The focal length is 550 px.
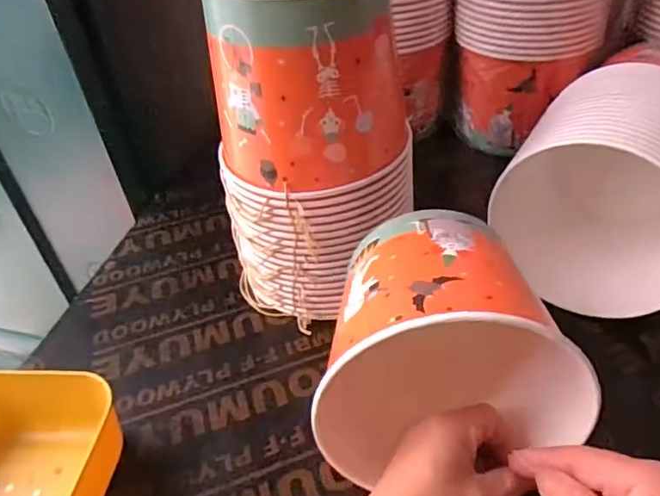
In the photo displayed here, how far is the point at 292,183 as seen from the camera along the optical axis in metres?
0.410

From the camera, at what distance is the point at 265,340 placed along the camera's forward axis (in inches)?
19.42

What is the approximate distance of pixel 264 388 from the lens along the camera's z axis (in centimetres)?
45.4

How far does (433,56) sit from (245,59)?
1.185ft

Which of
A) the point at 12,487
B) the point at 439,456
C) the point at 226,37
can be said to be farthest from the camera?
the point at 12,487

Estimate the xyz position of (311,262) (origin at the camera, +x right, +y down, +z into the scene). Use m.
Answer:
(-0.014, 0.011, 0.450)

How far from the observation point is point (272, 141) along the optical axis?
39.5 cm

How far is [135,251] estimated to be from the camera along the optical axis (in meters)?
0.609

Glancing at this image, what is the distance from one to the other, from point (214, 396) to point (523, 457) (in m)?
0.245

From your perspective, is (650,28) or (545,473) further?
(650,28)

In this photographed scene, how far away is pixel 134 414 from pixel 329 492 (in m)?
0.168

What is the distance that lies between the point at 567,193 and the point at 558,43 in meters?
0.164

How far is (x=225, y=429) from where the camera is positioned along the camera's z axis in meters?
0.429

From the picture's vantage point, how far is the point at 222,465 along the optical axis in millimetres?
407

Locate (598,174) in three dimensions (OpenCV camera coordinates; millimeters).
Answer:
(265, -73, 528)

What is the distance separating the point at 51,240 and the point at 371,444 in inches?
26.23

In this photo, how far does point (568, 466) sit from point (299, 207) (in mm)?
244

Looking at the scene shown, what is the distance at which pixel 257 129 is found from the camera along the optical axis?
1.295 feet

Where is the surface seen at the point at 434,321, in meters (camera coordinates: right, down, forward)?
(0.054, 0.038, 0.284)

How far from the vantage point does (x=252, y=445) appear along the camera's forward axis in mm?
415

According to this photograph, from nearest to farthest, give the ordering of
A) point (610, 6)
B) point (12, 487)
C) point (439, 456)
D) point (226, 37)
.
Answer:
point (439, 456) → point (226, 37) → point (12, 487) → point (610, 6)

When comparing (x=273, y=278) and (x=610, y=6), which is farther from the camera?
(x=610, y=6)

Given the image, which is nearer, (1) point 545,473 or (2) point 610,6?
(1) point 545,473
